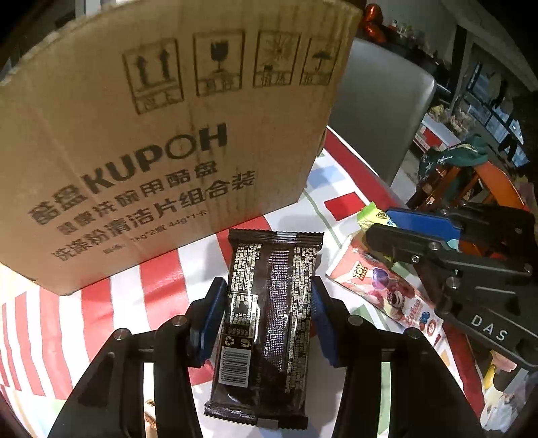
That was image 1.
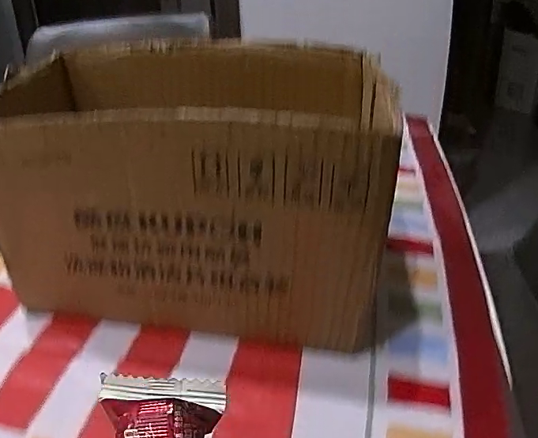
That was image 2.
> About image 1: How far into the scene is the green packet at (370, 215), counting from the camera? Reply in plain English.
Roughly 12.9 cm from the viewpoint.
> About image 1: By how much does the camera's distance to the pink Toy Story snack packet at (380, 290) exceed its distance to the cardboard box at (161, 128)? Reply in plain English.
By about 6.7 cm.
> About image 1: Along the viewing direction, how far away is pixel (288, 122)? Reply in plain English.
It's about 8.8 cm away.
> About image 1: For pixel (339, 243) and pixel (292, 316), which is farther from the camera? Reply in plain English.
Pixel (339, 243), it's more distant.
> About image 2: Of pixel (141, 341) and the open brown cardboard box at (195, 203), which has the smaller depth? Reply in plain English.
The open brown cardboard box at (195, 203) sits closer.
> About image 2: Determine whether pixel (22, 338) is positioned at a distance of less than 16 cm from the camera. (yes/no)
No.
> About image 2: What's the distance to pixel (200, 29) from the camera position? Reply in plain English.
Estimated at 78.6 cm.
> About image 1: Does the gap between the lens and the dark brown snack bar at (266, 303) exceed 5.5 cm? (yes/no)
Yes.
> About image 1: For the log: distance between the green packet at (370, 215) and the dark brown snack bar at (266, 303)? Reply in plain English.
It's about 9.0 cm.
